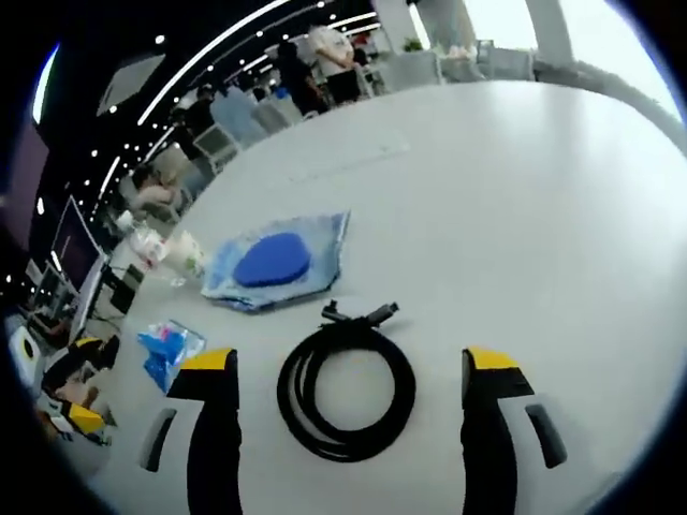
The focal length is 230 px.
point (183, 94) camera range = 291.9 cm
sensor-to-point (274, 292) distance = 23.8 cm
closest to lens, point (400, 100) or point (228, 268) = point (228, 268)
range to point (449, 207) = 23.2 cm
Distance (point (228, 268), point (221, 137)) = 228.9 cm
measured depth of point (221, 137) = 186.3 cm
point (169, 207) z-depth = 188.0 cm
real distance point (169, 207) to point (183, 94) = 337.0 cm
